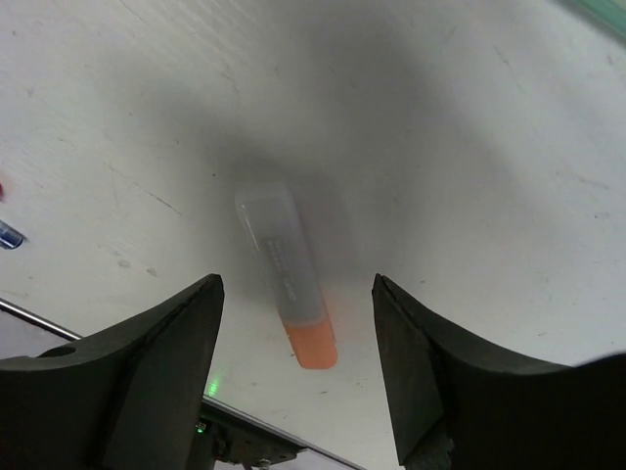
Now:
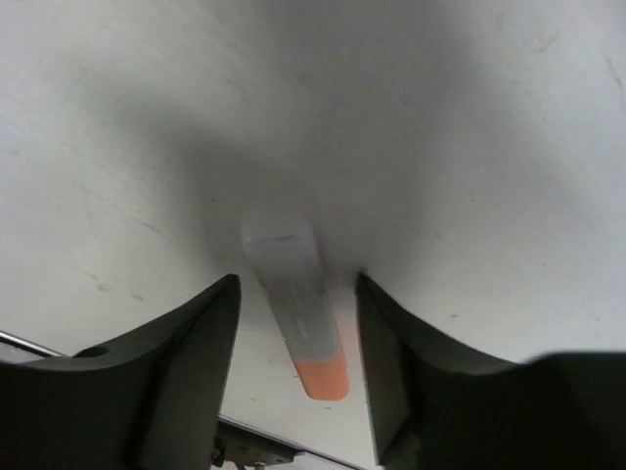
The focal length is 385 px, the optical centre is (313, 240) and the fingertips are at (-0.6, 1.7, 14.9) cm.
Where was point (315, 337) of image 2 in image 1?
[301, 298]
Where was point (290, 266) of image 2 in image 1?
[275, 224]
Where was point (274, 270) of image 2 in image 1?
[260, 229]
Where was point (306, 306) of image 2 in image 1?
[291, 266]
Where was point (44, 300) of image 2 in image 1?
[72, 278]
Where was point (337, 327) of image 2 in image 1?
[321, 288]
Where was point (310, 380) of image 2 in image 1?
[300, 347]
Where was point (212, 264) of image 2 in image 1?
[214, 237]
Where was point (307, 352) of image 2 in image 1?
[295, 314]
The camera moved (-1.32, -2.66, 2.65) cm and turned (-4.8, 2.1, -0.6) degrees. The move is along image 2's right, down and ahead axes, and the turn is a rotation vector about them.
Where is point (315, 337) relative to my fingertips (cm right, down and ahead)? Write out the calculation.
Match in image 1: (301, 298)
Lens distortion: small
Without the rotation = (301, 298) rotated by (4.8, -2.1, 0.6) degrees = (287, 265)
Shift in y = 265 − 337 = -72 px
Pixels from centre = 265 − 240 = 25 px
Depth = (focal length × move down − pixels from centre × move ahead) ÷ shift = (385 × (-2.66) − 25 × 2.65) ÷ (-72) = (-1024.1 − 66.25) ÷ (-72) = -1090.35 ÷ (-72) = 15.1 cm
Right of the camera = (x − centre x) × depth ÷ focal length = (315 − 313) × 15.1 ÷ 385 = 0.1 cm
Down from the camera = (y − centre y) × depth ÷ focal length = (337 − 240) × 15.1 ÷ 385 = 3.8 cm
Offset = (right, down, depth) − fingertips = (0.1, 3.8, 15.1) − (-0.6, 1.7, 14.9) = (0.7, 2.1, 0.2) cm
Is that point where the fingertips would close? maybe
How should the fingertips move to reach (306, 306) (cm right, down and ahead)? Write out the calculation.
Match in image 1: (291, 266)
Lens distortion: small
Without the rotation = (291, 266) rotated by (4.8, -2.1, 0.6) degrees = (277, 233)
Shift in y = 233 − 306 = -73 px
Pixels from centre = 233 − 240 = -7 px
Depth = (focal length × move down − pixels from centre × move ahead) ÷ shift = (385 × (-2.66) − (-7) × 2.65) ÷ (-73) = (-1024.1 − (-18.55)) ÷ (-73) = -1005.55 ÷ (-73) = 13.8 cm
Right of the camera = (x − centre x) × depth ÷ focal length = (306 − 313) × 13.8 ÷ 385 = -0.3 cm
Down from the camera = (y − centre y) × depth ÷ focal length = (306 − 240) × 13.8 ÷ 385 = 2.4 cm
Offset = (right, down, depth) − fingertips = (-0.3, 2.4, 13.8) − (-0.6, 1.7, 14.9) = (0.3, 0.7, -1.1) cm
Is that point where the fingertips would close? yes
